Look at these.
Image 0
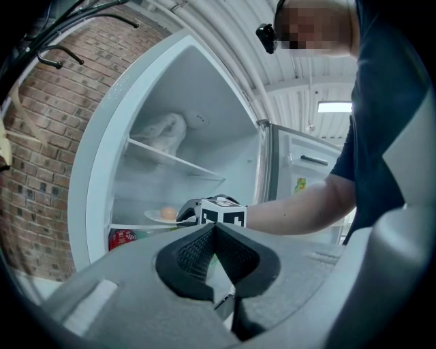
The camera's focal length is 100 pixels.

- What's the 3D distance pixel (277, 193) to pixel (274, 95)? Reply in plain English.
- The estimated distance from pixel (274, 95) to pixel (277, 193) is 1810 mm.
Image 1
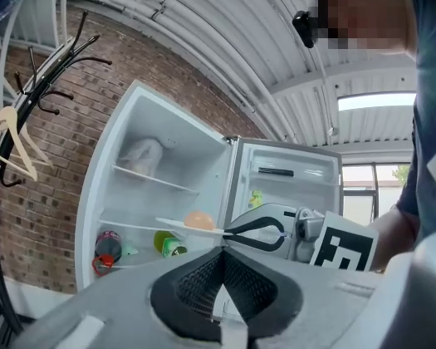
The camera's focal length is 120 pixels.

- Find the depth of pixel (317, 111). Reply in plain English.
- Relative to the camera, pixel (317, 111) sits at a depth of 1686 mm.
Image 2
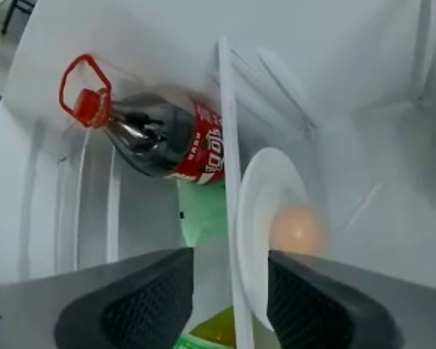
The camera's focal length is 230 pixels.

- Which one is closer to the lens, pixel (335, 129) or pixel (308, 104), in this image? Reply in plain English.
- When pixel (335, 129) and pixel (308, 104) are compared by distance to the camera, the closer is pixel (308, 104).
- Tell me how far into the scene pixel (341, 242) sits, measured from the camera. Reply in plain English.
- From where the picture was taken, pixel (341, 242) is about 352 mm away.
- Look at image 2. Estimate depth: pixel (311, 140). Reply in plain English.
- Pixel (311, 140) appears at a camera distance of 400 mm.
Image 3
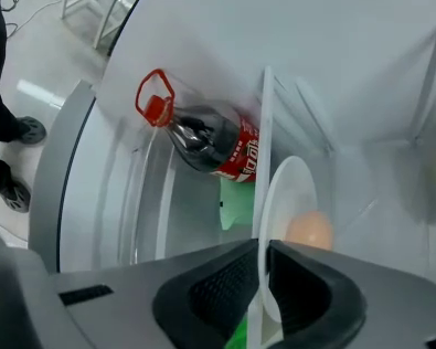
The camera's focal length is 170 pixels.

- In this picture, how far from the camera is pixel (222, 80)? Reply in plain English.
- The distance from the camera to pixel (222, 80) comes out to 201 mm.
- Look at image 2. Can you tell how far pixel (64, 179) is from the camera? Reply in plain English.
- Pixel (64, 179) lies at roughly 290 mm from the camera.
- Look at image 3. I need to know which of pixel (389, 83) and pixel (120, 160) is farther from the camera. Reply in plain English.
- Ranking pixel (389, 83) and pixel (120, 160) by depth, the farther comes out as pixel (120, 160).
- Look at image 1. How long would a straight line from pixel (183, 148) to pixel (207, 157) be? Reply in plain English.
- From pixel (183, 148) to pixel (207, 157) it is 141 mm.
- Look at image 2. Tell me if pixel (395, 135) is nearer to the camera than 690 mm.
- Yes
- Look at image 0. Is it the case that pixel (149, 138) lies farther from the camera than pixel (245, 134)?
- No
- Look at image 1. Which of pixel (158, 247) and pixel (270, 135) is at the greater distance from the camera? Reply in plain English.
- Depth comparison of pixel (158, 247) and pixel (270, 135): the farther is pixel (270, 135).
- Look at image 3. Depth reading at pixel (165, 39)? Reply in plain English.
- The depth of pixel (165, 39) is 153 mm.
